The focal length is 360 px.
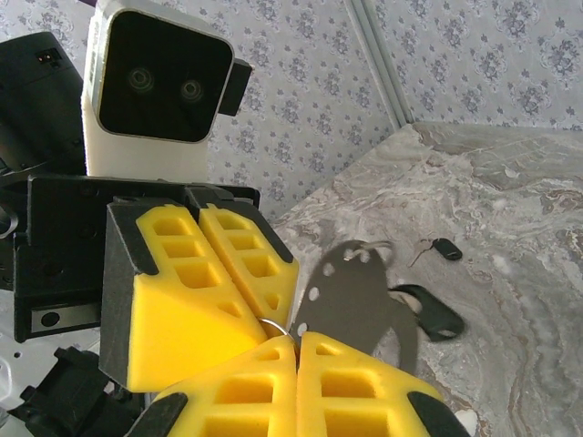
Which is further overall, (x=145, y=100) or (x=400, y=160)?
(x=400, y=160)

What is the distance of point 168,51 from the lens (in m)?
0.117

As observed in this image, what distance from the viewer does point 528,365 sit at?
30.2 centimetres

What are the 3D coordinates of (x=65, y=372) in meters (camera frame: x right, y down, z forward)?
(-0.257, 0.174, 0.398)

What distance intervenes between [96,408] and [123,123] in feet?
1.389

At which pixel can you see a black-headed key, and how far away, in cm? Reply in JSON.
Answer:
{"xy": [428, 314], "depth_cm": 39.1}

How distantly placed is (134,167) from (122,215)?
3.7 centimetres

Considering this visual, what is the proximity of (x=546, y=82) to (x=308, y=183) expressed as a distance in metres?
0.472

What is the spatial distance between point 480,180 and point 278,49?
18.20 inches

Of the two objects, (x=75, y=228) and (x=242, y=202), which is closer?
(x=75, y=228)

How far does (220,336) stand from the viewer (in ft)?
0.293

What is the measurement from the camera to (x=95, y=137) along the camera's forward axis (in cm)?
12.9

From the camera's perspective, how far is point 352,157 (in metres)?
0.856

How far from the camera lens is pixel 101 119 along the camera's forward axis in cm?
12.1

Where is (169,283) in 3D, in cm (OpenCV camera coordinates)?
(-3.2, 1.7, 9.2)

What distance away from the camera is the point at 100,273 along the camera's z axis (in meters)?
0.136

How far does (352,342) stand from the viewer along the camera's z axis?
41.1cm
